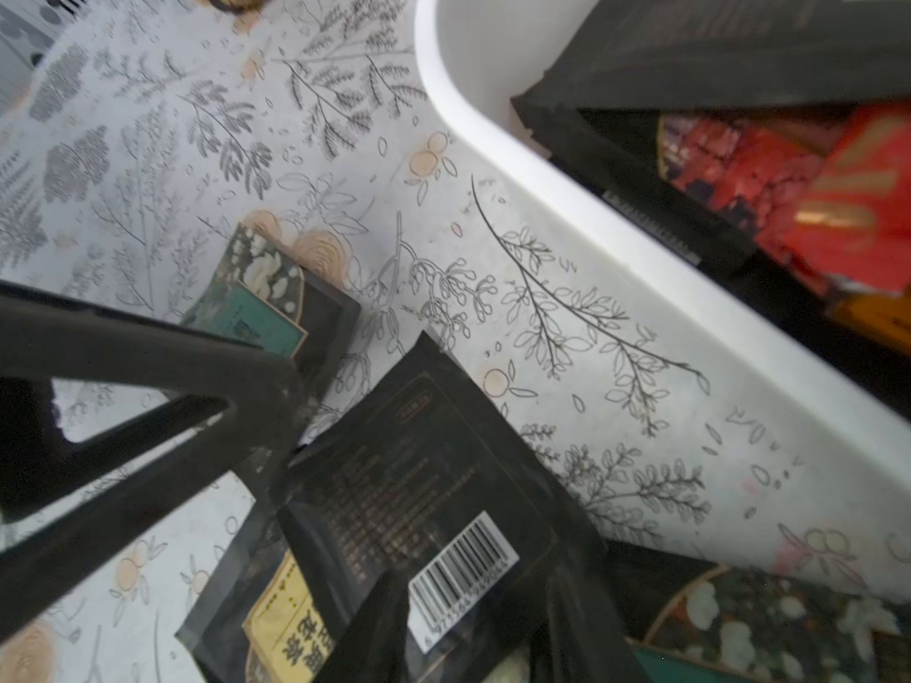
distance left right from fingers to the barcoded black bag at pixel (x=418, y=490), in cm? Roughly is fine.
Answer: From here, 2 centimeters to the left.
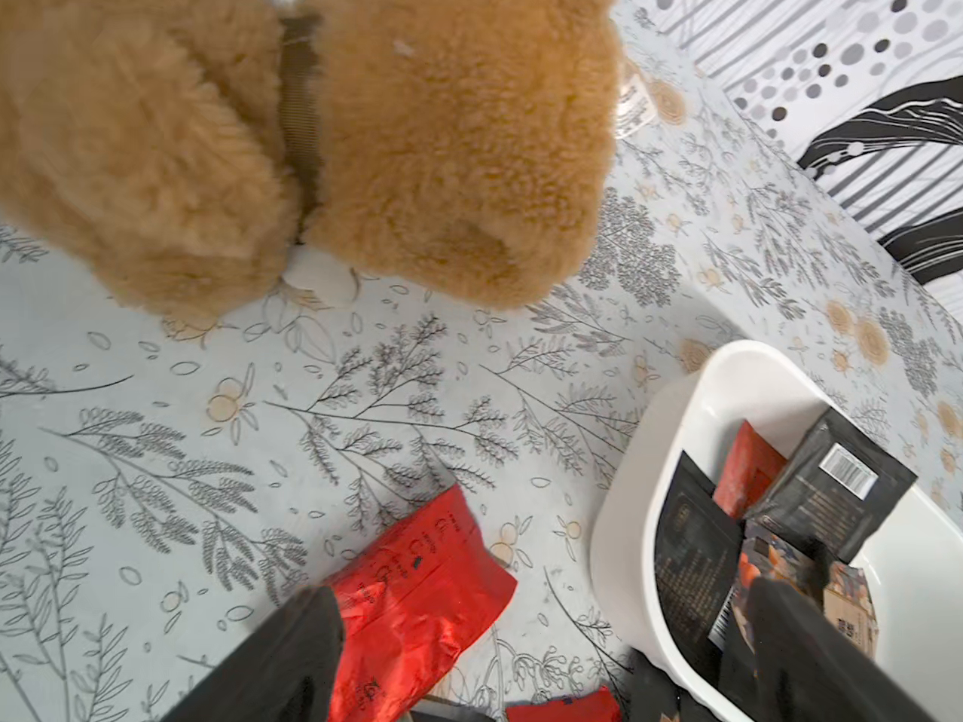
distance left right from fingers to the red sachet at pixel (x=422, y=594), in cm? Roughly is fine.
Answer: From here, 4 centimeters to the left.
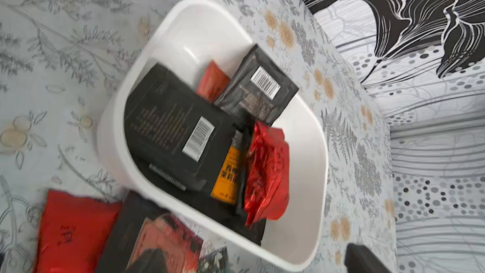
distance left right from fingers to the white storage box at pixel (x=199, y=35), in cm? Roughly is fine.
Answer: From here, 5 centimeters to the left.
